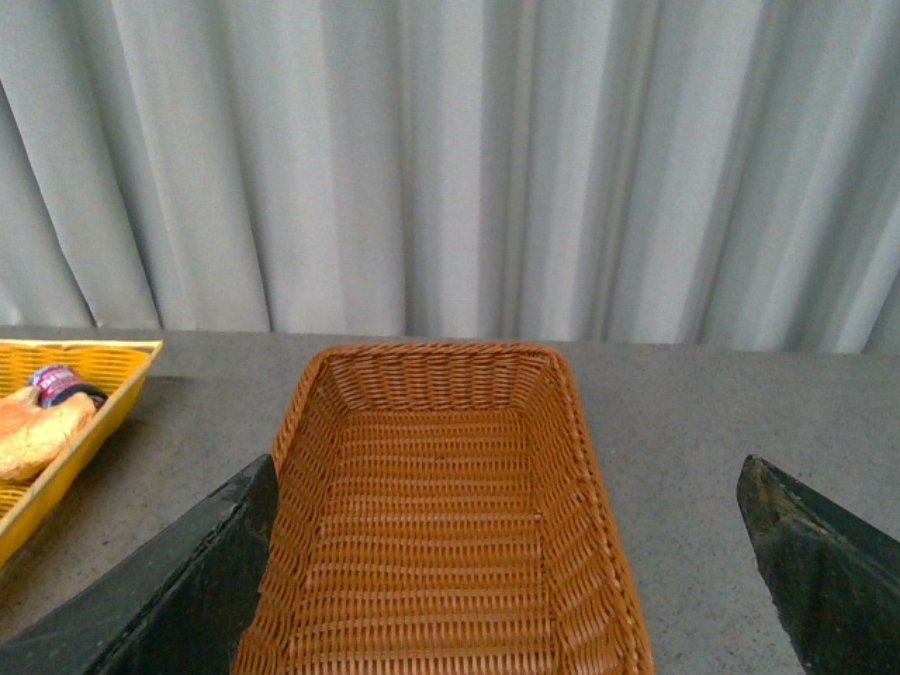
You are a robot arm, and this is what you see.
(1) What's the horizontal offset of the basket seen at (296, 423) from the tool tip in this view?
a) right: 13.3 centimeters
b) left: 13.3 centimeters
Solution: b
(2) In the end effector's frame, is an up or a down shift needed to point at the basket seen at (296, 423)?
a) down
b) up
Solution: a
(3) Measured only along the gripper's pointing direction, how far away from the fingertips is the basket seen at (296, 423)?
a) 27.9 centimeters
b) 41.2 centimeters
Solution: a
